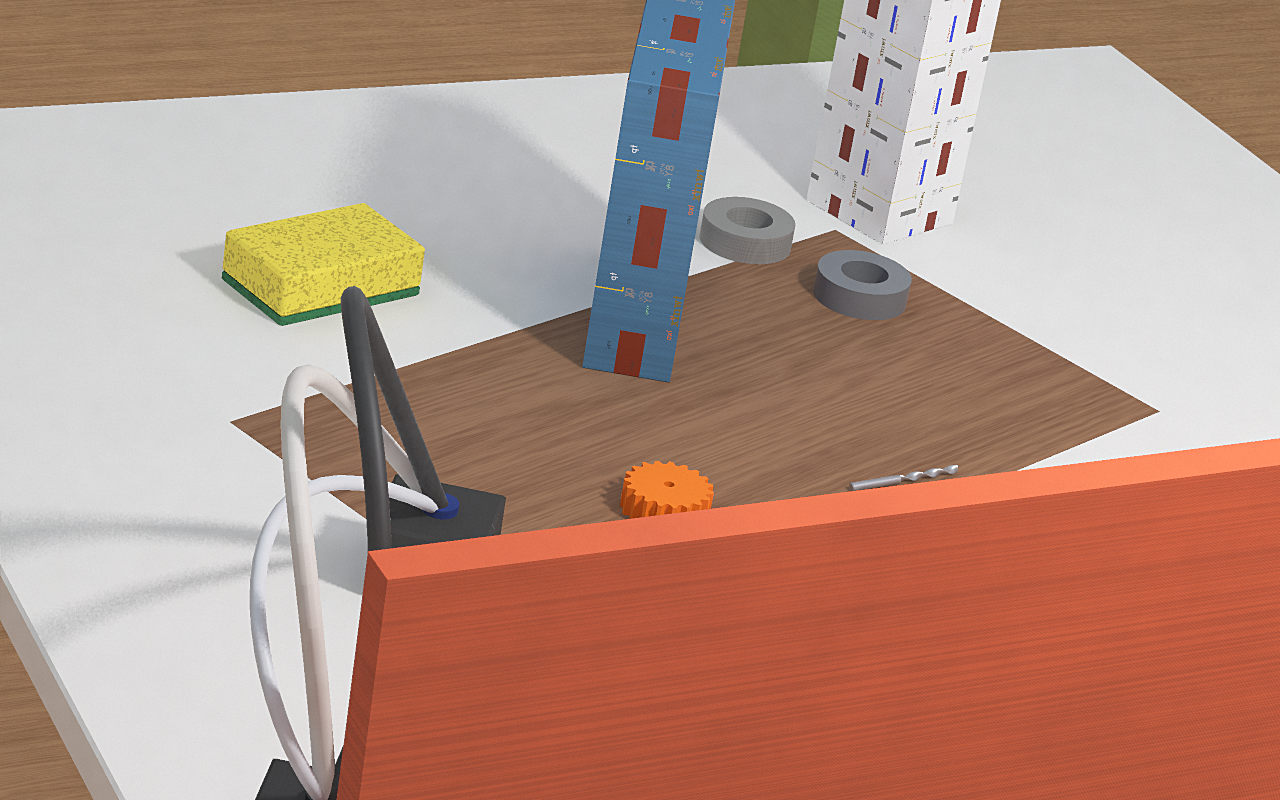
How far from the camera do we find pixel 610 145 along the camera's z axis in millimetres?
2324

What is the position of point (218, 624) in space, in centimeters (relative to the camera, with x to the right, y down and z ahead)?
(-22.1, 11.8, 172.5)

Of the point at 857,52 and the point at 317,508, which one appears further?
the point at 857,52

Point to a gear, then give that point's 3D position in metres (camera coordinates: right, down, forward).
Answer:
(664,490), at (0.014, 0.052, 1.878)

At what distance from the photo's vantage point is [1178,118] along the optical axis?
8.273ft

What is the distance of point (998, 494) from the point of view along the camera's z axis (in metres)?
1.34

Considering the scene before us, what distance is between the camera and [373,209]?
2101 millimetres

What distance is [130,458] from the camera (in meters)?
1.86

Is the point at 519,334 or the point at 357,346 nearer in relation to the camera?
the point at 357,346

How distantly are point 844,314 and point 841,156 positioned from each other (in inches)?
6.20

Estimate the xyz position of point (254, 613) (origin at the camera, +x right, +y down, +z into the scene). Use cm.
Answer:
(-17.7, 9.8, 150.6)

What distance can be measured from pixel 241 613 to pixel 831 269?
1.884 feet

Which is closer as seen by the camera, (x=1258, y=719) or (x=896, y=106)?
(x=1258, y=719)

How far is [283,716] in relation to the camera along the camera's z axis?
1497 millimetres

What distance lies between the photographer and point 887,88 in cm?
220.9

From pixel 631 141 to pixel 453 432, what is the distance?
20.3 centimetres

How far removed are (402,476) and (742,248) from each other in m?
0.50

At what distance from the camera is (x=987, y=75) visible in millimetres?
2541

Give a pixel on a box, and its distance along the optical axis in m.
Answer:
[657, 187], 1.967 m
